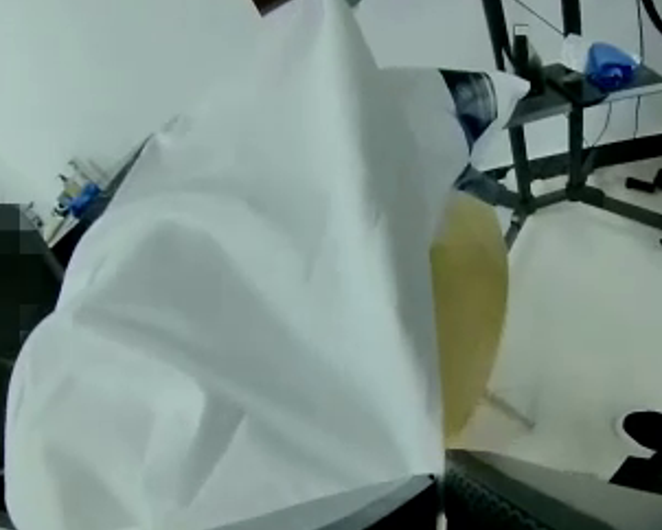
<question>Tell me: the spot at (599, 73) or the spot at (588, 283), which is nearer the camera?</question>
<answer>Comparing the spot at (599, 73) and the spot at (588, 283), the smaller distance from the camera belongs to the spot at (599, 73).</answer>
<question>Of the spot at (535, 318) and the spot at (174, 33), which is a longer way from the camera?</question>
<answer>From the camera's viewpoint, the farther of the spot at (535, 318) and the spot at (174, 33) is the spot at (174, 33).</answer>
<question>What's the camera depth reading for the spot at (213, 58)?</question>
<answer>The depth of the spot at (213, 58) is 1.144 meters.</answer>
